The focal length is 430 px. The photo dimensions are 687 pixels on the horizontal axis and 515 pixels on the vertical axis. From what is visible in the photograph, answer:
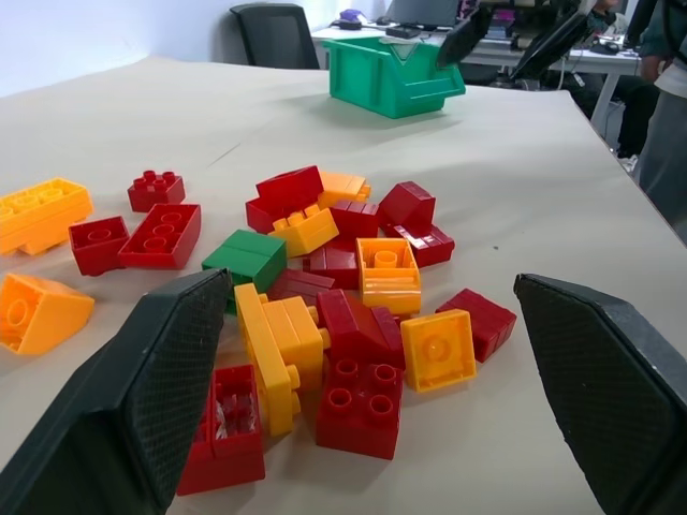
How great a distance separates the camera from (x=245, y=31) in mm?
1153

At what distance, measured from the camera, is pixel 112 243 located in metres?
0.23

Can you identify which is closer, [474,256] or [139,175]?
[474,256]

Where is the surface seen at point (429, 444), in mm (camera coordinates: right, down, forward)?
(32, 69, 157)

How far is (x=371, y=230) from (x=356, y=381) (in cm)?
11.6

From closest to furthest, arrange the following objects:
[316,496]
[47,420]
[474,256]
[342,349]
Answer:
[47,420], [316,496], [342,349], [474,256]

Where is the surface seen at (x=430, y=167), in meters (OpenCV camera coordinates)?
(0.079, -0.083, 0.384)

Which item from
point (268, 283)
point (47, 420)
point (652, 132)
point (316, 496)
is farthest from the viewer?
point (652, 132)

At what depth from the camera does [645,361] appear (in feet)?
0.21

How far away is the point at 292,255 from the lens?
24.3cm

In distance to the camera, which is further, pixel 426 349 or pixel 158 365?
pixel 426 349

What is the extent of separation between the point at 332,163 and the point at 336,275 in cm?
19.0

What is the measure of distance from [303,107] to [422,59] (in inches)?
6.94

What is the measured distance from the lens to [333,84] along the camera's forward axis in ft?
1.94

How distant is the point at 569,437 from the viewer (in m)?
0.08

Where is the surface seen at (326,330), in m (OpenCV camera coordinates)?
(-0.007, 0.029, 0.170)

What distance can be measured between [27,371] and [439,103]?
0.52m

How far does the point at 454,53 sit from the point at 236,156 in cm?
24.2

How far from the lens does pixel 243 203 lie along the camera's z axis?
12.51 inches

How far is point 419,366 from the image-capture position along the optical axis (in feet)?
0.56

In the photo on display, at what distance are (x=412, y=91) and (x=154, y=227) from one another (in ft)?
1.23

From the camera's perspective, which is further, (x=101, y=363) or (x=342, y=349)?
(x=342, y=349)

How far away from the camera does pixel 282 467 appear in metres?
0.15
